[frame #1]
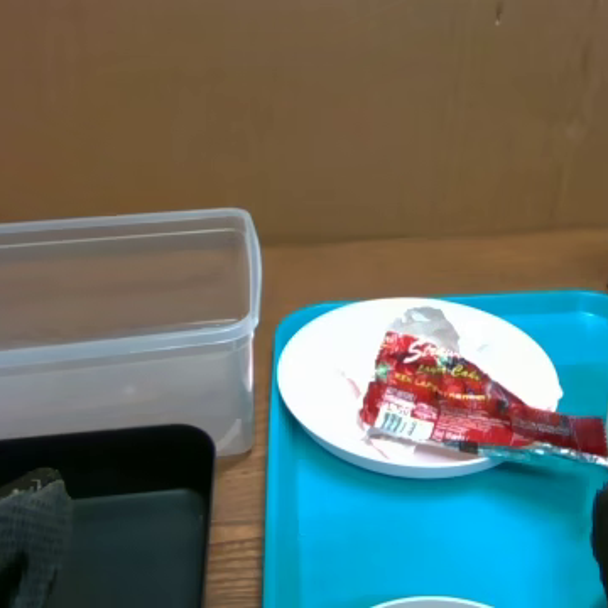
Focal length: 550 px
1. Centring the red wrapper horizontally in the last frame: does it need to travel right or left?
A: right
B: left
B
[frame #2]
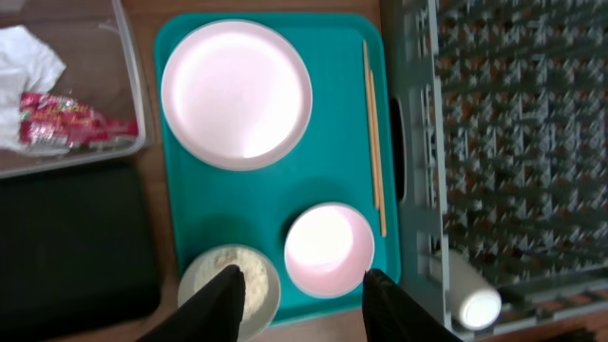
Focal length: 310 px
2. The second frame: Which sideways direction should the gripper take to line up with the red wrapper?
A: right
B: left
B
